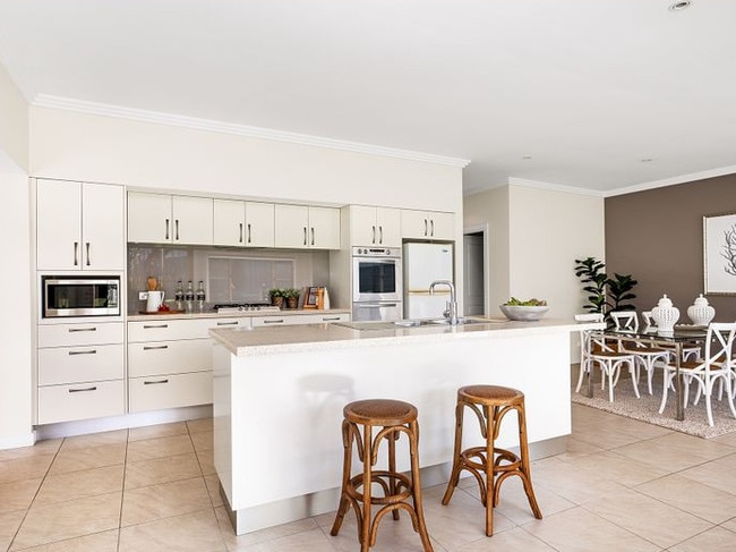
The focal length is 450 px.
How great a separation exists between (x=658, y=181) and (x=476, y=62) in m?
4.80

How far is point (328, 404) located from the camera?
247cm

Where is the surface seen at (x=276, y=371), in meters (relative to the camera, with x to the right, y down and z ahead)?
(-0.47, 0.49, 2.32)

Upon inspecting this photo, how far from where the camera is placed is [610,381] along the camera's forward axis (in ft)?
15.0

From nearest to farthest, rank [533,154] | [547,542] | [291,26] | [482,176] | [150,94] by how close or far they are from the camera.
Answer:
[547,542] → [291,26] → [150,94] → [533,154] → [482,176]

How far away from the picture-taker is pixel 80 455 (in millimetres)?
3277

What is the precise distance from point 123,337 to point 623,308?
663 cm

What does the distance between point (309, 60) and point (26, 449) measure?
3474mm

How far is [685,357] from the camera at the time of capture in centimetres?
527

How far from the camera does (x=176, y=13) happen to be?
95.7 inches

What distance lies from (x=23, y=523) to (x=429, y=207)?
4.27m

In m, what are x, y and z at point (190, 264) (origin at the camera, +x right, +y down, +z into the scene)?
(-1.81, -0.12, 4.64)

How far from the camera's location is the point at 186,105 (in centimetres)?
367

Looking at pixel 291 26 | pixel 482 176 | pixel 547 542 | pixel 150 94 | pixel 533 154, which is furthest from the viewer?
pixel 482 176

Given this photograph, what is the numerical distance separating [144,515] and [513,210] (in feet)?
17.9

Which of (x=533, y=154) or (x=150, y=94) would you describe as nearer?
(x=150, y=94)

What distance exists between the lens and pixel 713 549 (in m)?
2.11

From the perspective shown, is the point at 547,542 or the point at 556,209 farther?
the point at 556,209

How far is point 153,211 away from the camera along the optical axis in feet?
13.4

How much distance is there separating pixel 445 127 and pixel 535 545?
3361 millimetres

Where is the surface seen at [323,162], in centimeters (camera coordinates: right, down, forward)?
(-45, -114, 459)

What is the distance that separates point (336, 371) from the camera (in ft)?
8.20

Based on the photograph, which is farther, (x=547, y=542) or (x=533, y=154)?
(x=533, y=154)
